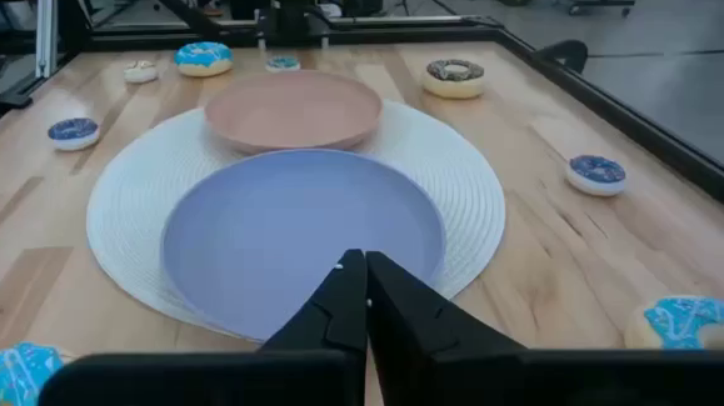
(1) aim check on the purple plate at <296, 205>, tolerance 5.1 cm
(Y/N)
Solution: N
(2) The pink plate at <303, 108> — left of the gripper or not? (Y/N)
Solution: Y
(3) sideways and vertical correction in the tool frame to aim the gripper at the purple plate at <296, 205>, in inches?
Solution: 1.3 in left and 2.6 in down
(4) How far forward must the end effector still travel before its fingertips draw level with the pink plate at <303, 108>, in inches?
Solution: roughly 15.2 in
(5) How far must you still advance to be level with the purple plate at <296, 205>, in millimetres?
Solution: roughly 211 mm
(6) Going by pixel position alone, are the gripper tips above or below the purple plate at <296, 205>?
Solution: below
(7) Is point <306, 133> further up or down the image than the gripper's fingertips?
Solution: up
